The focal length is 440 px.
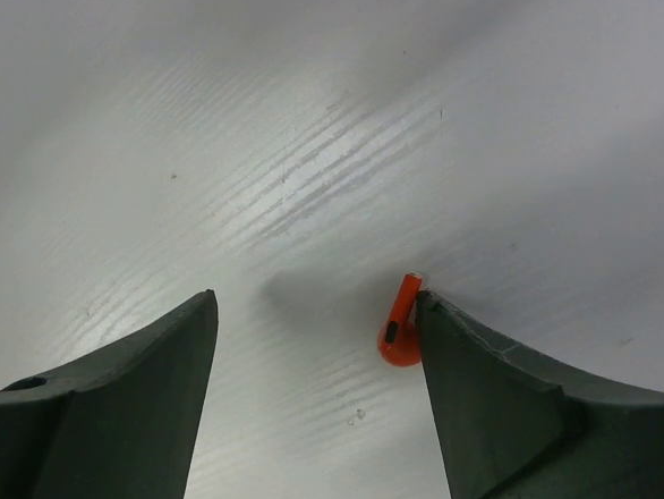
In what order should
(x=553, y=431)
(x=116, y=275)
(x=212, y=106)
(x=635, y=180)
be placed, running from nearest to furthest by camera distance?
(x=553, y=431) → (x=635, y=180) → (x=212, y=106) → (x=116, y=275)

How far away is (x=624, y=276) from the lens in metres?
0.133

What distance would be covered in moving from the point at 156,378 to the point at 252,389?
0.290 ft

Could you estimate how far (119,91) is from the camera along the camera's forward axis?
17.5 centimetres

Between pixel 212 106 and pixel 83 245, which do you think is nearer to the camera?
pixel 212 106

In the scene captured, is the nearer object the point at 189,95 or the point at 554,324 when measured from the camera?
the point at 554,324

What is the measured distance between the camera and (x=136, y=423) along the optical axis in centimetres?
8.2

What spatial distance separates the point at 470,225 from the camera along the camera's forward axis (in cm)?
14.4

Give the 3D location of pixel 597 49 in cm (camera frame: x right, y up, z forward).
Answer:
(7.6, 5.7, 12.8)

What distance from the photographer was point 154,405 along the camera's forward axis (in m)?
0.091

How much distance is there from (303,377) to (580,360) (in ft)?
0.311

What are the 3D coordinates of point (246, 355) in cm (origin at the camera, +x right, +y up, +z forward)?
(-3.4, -4.2, 17.5)

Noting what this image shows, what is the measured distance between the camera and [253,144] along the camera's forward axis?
16.2cm

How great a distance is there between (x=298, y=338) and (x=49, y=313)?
125 mm

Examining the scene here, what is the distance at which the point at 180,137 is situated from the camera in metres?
0.170

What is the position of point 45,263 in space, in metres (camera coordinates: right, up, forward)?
(-0.132, -0.007, 0.199)

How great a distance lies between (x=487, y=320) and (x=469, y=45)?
87 mm

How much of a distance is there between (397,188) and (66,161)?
0.471 ft

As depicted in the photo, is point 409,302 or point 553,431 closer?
point 553,431

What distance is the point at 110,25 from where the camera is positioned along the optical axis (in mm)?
172

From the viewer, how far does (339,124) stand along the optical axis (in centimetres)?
15.2

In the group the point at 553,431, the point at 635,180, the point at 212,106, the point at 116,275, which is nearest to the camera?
the point at 553,431

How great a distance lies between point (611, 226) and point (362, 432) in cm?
10.9
